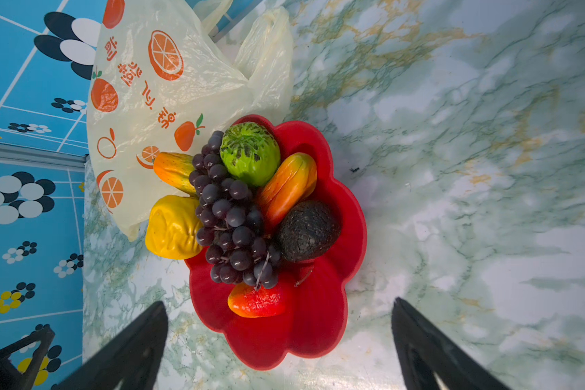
Input: If we only count the gripper's forward direction, how far is the bag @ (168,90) from the fingertips?
A: 29.5 centimeters B: 15.1 centimeters
Output: A
Input: teleop check: sideways distance from claw to the red plate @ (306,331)?
A: 2.9 centimeters to the right B: 2.9 centimeters to the left
Output: A
Input: How far is the bag displaced vertically from the end effector's aim, in the end effector frame?
A: 5.0 centimeters down B: 5.0 centimeters up
Output: B
Input: Which is the shorter reach from the fingertips, the dark avocado or the green round fruit?
A: the dark avocado B: the green round fruit
Output: A
Input: Along the line the hand is pointing, how far ahead of the fingertips does the red plate lie?
A: 10.8 centimeters B: 7.3 centimeters C: 5.0 centimeters
Output: B
Input: Sideways move to line up with the bag, please.
A: 15.7 centimeters to the left B: 15.7 centimeters to the right
Output: A
